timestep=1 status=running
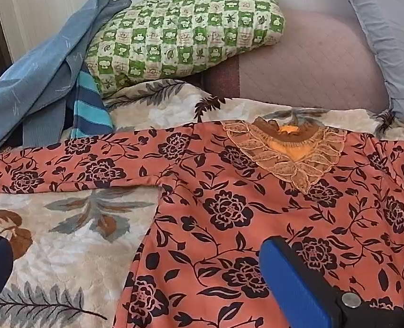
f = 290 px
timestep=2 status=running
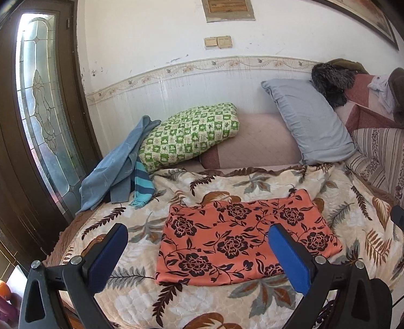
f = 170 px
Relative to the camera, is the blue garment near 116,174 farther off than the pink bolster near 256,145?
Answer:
No.
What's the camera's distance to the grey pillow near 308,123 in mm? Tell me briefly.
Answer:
It's roughly 687 mm from the lens.
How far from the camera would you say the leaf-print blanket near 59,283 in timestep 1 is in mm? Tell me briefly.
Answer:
I'd say 326 mm.
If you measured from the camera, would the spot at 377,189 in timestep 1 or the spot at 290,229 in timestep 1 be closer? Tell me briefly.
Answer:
The spot at 290,229 in timestep 1, I think.
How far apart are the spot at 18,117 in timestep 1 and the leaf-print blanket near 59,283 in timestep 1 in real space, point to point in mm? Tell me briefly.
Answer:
Looks like 401 mm.
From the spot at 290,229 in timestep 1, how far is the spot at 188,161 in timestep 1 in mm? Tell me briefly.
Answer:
I'd say 217 mm.
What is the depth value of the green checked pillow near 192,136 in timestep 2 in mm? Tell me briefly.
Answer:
The green checked pillow near 192,136 in timestep 2 sits about 770 mm away.
